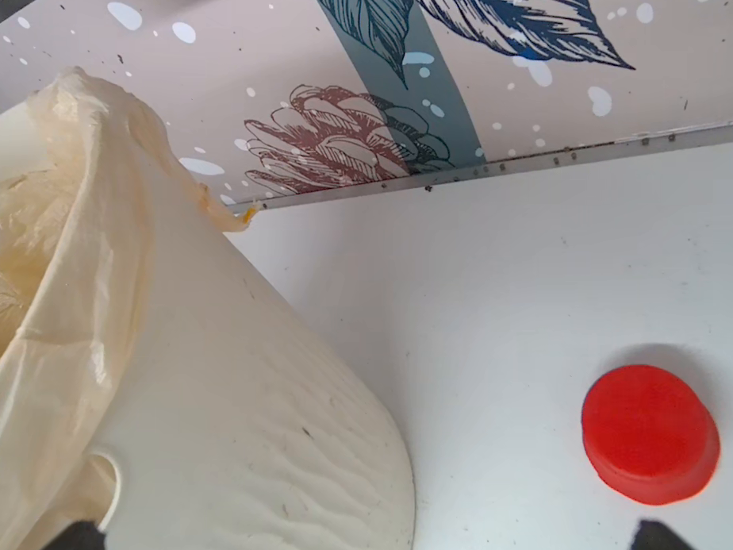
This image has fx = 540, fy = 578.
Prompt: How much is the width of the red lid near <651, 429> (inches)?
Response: about 2.6 in

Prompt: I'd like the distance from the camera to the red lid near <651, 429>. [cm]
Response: about 30.1 cm

